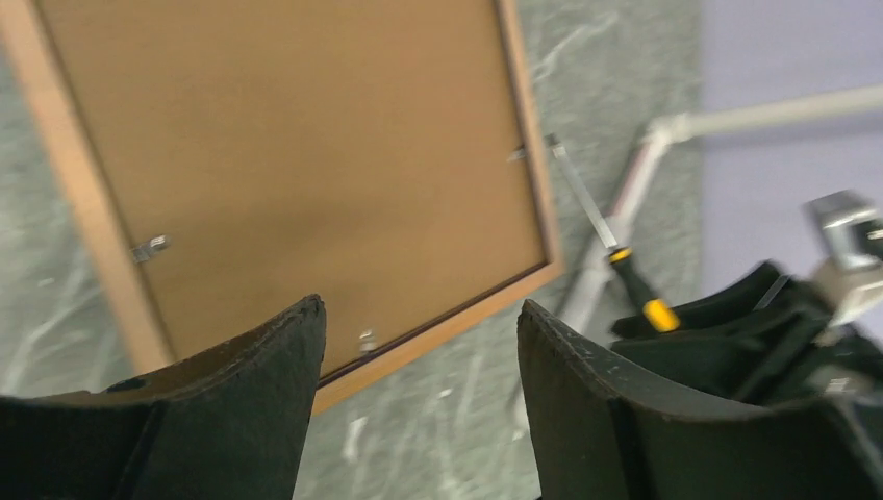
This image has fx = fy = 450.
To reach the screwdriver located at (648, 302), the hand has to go right.
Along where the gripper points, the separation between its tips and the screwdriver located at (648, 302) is 11cm.
